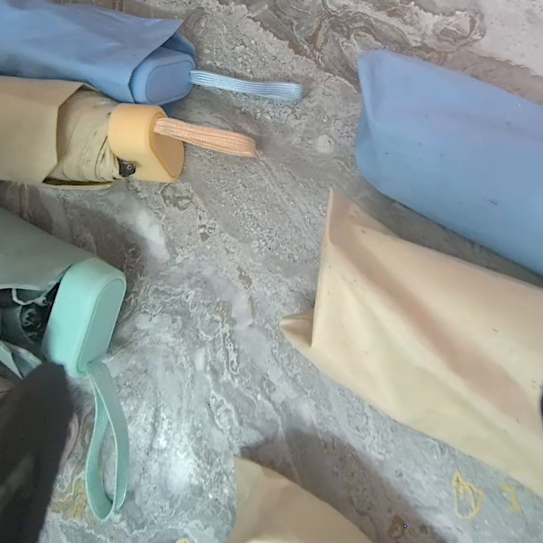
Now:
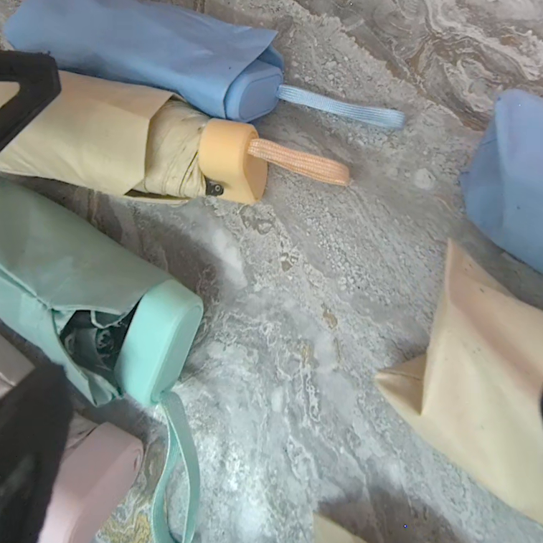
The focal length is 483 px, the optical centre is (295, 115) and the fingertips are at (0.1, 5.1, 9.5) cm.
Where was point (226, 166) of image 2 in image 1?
[134, 145]
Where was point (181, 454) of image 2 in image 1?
[109, 419]
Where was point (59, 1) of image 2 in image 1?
out of view
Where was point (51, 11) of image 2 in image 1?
out of view
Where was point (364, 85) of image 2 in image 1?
[269, 64]
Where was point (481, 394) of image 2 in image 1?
[362, 321]
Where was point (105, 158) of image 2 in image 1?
[20, 148]
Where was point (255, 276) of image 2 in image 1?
[177, 249]
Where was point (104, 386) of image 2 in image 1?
[28, 358]
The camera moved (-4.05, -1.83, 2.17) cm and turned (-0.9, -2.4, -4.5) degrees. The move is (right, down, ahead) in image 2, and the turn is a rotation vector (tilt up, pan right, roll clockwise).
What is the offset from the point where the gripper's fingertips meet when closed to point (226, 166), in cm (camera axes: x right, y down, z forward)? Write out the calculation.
In image 1: (134, 145)
Lens distortion: small
With the camera's turn undone = (134, 145) rotated by (0.9, 2.4, 4.5) degrees = (155, 125)
Shift in x = 155 - 226 = -71 px
Pixels from centre = 155 - 295 = -140 px
Depth = (focal length × move right - pixels from centre × move ahead) / shift = (483 × (-4.05) - (-140) × 2.17) / (-71) = (-1956.15 - (-303.8)) / (-71) = -1652.35 / (-71) = 23.3 cm
Right of the camera ≈ -3.4 cm
Down from the camera ≈ 2.3 cm
Offset = (right, down, depth) - fingertips = (-3.4, 2.3, 23.3) - (0.1, 5.1, 9.5) = (-3.5, -2.8, 13.8) cm
Is that point where the fingertips would close? no
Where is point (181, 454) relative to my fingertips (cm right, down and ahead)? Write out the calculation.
In image 1: (109, 419)
Lens distortion: small
With the camera's turn undone = (109, 419) rotated by (0.9, 2.4, 4.5) degrees = (111, 390)
Shift in x = 111 - 181 = -70 px
Pixels from centre = 111 - 295 = -184 px
Depth = (focal length × move right - pixels from centre × move ahead) / shift = (483 × (-4.05) - (-184) × 2.17) / (-70) = (-1956.15 - (-399.28)) / (-70) = -1556.87 / (-70) = 22.2 cm
Right of the camera ≈ -5.3 cm
Down from the camera ≈ 14.5 cm
Offset = (right, down, depth) - fingertips = (-5.3, 14.5, 22.2) - (0.1, 5.1, 9.5) = (-5.4, 9.4, 12.7) cm
Is that point where the fingertips would close? no
